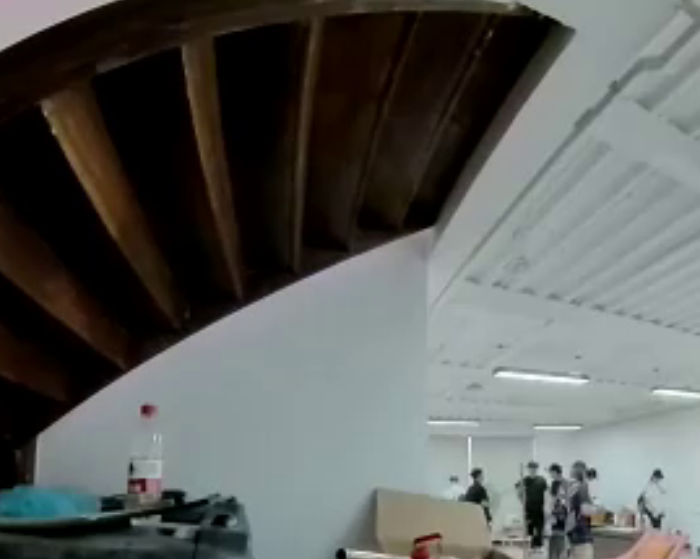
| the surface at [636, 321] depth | 9.8 ft |
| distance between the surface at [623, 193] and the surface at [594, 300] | 4.4 ft |
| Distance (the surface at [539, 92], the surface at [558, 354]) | 11.2 ft |
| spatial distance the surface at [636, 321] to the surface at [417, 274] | 7.9 ft |
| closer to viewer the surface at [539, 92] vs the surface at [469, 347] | The surface at [539, 92] |
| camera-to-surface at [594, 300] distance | 9.4 ft |
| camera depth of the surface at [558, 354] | 12.6 ft |
